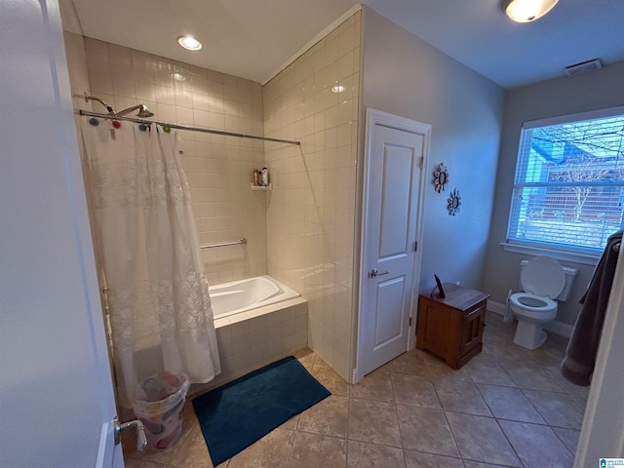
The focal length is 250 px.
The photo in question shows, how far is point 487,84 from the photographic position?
2531 mm

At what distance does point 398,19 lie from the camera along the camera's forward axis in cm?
167

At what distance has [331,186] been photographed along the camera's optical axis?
1.92 metres

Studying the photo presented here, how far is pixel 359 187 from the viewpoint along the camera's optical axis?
172 centimetres

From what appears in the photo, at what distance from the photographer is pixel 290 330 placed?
231 centimetres

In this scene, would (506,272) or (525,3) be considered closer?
(525,3)

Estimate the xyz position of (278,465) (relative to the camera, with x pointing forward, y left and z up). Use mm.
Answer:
(1390, 190, -1307)

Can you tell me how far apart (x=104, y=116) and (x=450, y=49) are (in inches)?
98.8

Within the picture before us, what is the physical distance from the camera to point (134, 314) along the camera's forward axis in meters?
1.55

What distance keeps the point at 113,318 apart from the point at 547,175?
4.00 metres

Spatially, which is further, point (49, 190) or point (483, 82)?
point (483, 82)

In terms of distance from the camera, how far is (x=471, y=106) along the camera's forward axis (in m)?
2.39

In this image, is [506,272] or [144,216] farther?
[506,272]

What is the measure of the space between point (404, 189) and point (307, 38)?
1370 millimetres

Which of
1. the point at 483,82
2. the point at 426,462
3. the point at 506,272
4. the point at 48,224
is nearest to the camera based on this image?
the point at 48,224

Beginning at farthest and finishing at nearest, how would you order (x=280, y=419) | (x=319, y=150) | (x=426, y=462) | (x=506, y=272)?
(x=506, y=272)
(x=319, y=150)
(x=280, y=419)
(x=426, y=462)

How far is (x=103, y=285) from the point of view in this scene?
1.50m

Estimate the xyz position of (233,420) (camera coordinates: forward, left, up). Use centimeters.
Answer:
(166, 53, -126)

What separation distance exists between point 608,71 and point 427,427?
10.9ft

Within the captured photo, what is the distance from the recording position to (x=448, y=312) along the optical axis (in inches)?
82.3

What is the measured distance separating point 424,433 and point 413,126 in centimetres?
213

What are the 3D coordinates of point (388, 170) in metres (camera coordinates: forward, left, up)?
(1.85, -0.57, 0.48)

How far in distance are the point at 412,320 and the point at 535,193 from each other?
6.52 feet
